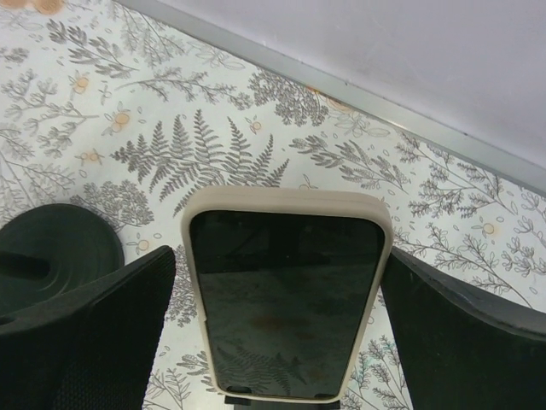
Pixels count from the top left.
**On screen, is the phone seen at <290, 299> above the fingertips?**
no

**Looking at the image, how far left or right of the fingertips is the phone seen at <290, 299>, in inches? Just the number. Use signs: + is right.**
0.2

